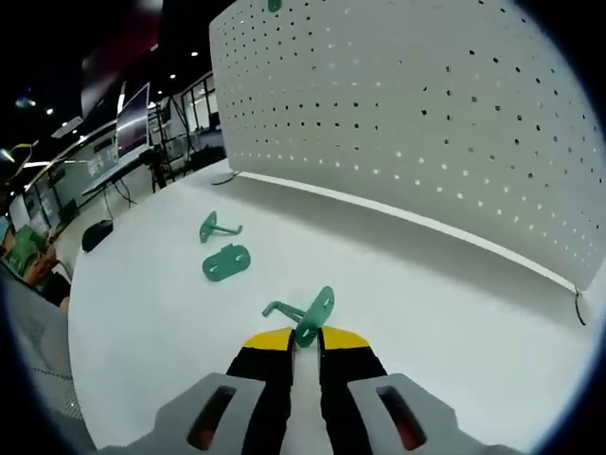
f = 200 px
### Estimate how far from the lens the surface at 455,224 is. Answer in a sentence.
Along the camera's viewing axis, the surface at 455,224 is 180 mm out.

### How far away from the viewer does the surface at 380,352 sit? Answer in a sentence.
The surface at 380,352 sits 105 mm from the camera.

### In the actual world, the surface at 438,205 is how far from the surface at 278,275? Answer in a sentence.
The segment joining the surface at 438,205 and the surface at 278,275 has a length of 185 mm.

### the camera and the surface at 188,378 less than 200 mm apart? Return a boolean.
true

